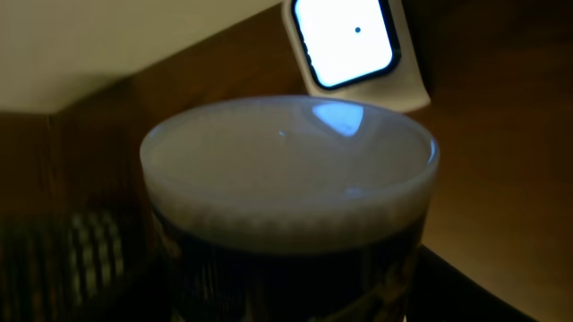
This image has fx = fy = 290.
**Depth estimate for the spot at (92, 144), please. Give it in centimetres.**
61.4 cm.

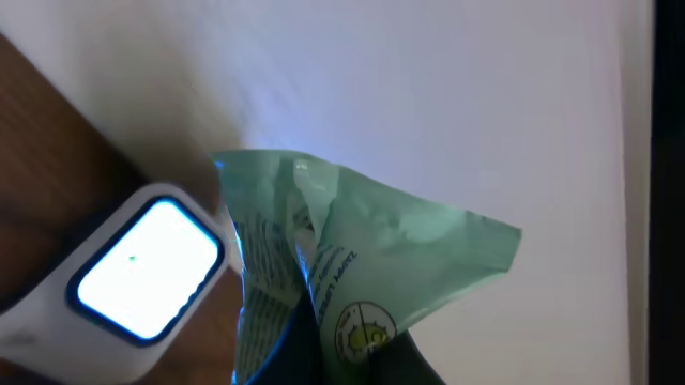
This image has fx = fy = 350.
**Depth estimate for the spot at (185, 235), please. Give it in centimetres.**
24.0 cm.

